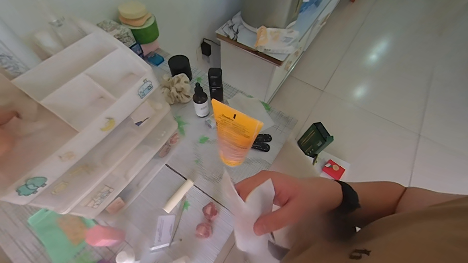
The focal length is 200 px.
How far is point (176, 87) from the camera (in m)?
0.523
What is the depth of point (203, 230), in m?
0.362
